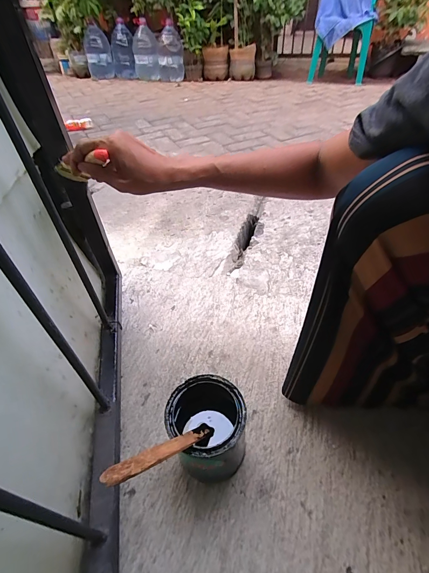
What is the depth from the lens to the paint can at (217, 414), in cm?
43.2
